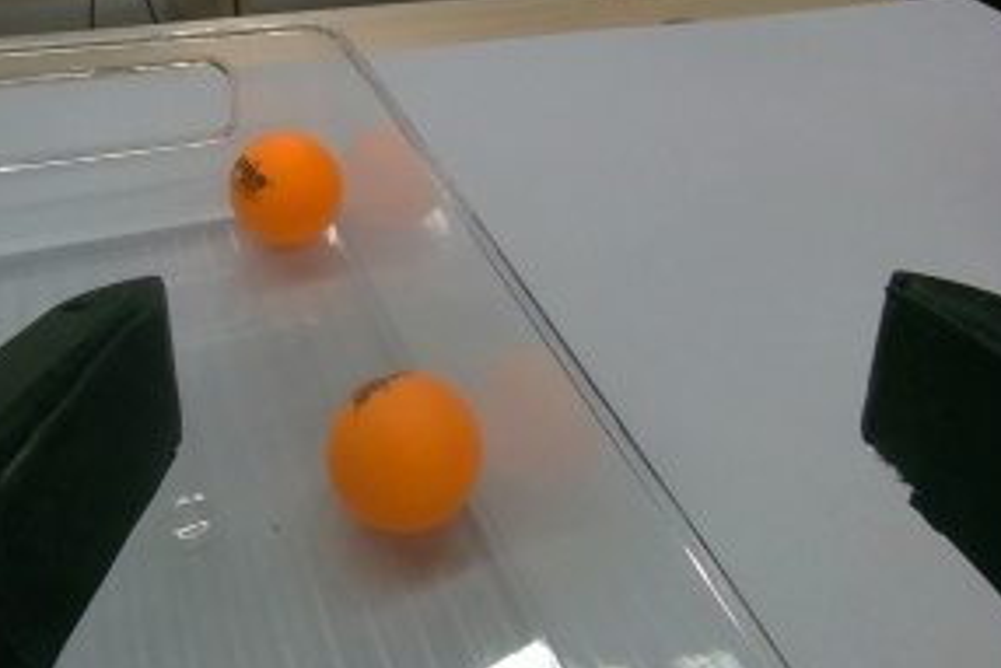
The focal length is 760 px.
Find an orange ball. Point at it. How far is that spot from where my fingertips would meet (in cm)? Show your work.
Where the fingertips would meet: at (509, 309), depth: about 11.4 cm
Orange ball: at (404, 449), depth: about 18.3 cm
Ahead = object depth - fingertip depth = 18.3 - 11.4 = 6.9 cm
Right of the fingertips: about -1.9 cm
Down from the fingertips: about 3.8 cm
Distance = sqrt(ahead^2 + right^2 + down^2) = sqrt(6.9^2 + (-1.9)^2 + 3.8^2) = 8.1 cm
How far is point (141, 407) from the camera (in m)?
0.08
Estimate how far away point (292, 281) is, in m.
0.28
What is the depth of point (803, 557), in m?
0.22
